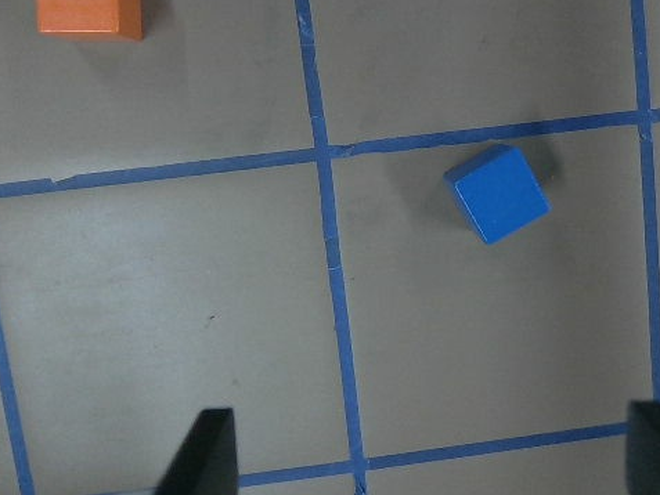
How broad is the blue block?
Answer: ~51 millimeters
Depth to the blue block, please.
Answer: ~421 millimeters
